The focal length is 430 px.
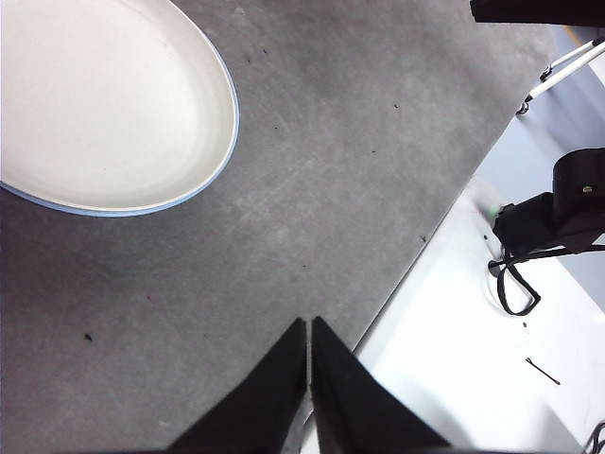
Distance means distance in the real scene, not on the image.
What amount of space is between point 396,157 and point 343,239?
13.1 centimetres

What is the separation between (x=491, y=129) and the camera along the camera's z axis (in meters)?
0.587

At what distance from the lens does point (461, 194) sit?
50.8cm

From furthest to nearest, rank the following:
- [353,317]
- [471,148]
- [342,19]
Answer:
1. [471,148]
2. [342,19]
3. [353,317]

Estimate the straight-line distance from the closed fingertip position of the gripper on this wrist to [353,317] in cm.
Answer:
25.7

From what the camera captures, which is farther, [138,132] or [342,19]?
[342,19]

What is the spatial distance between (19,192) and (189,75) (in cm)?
17.0

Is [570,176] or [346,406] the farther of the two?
[570,176]

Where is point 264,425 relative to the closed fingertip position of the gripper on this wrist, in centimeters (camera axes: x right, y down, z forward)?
(-0.9, 0.3, -5.1)

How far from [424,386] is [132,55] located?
371 mm

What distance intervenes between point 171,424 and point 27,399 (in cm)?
8.3

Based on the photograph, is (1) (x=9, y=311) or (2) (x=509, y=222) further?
(2) (x=509, y=222)

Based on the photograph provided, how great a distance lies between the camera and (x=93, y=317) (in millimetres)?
271

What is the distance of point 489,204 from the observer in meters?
0.532

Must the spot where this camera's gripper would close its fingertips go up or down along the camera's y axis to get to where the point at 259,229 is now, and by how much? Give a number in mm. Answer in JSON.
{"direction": "up", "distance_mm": 28}

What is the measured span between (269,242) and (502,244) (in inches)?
12.43

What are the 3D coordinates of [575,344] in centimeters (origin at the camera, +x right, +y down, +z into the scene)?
(32.0, 14.1, 52.0)

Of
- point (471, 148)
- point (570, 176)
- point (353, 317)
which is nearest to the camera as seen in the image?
point (353, 317)

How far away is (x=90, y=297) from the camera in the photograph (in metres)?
0.274

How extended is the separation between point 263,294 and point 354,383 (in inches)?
10.11

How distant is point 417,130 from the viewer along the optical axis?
503 mm

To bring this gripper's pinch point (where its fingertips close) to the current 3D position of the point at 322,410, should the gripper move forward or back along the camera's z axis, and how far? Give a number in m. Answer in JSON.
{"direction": "back", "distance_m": 0.024}

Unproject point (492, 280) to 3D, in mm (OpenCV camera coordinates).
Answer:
(206, 60, 485)

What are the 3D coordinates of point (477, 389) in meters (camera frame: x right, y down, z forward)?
(0.162, 0.156, 0.416)

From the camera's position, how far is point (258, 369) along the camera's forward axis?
0.299 ft

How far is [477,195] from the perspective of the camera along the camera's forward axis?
1.730 feet

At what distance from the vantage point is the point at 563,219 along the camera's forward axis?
464 millimetres
